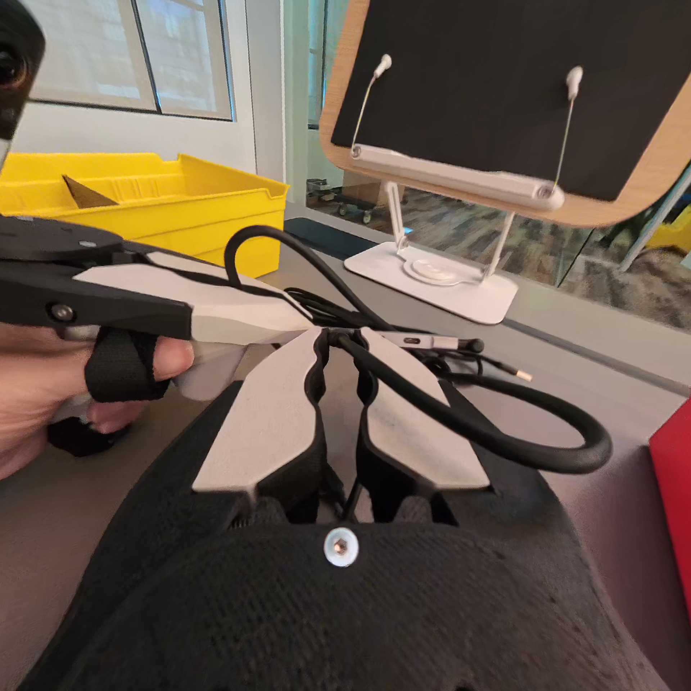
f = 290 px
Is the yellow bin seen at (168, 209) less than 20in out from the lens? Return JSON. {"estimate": true}
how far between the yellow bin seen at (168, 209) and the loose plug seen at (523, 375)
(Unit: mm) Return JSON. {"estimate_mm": 332}
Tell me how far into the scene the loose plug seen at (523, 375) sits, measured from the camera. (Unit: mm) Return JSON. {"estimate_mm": 260}
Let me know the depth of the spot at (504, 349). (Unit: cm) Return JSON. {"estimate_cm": 30.3}
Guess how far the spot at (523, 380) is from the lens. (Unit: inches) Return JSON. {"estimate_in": 10.5}
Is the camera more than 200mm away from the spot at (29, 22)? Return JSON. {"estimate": false}
